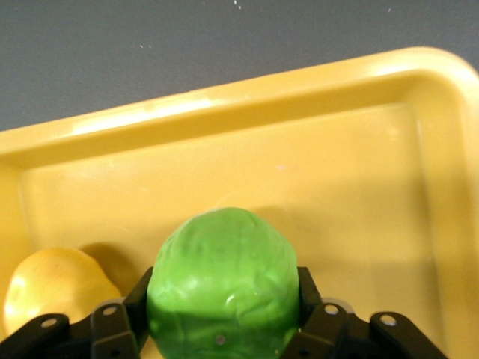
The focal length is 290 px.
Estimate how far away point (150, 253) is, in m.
0.208
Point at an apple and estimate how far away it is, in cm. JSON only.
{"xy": [222, 284], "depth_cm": 11.2}
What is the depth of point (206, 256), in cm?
11.9
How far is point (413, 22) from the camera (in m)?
0.175
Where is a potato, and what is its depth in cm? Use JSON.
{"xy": [49, 289], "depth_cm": 15.3}
